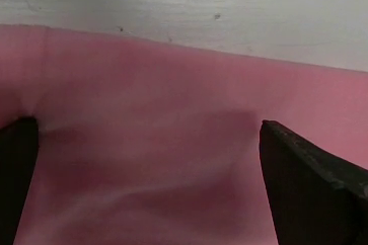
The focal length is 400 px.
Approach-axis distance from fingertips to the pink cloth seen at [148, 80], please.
0.6 inches
